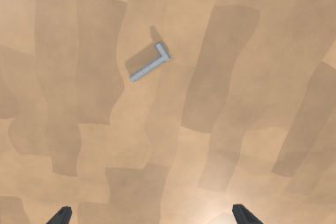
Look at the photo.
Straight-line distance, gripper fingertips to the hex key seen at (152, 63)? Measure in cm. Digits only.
12.5
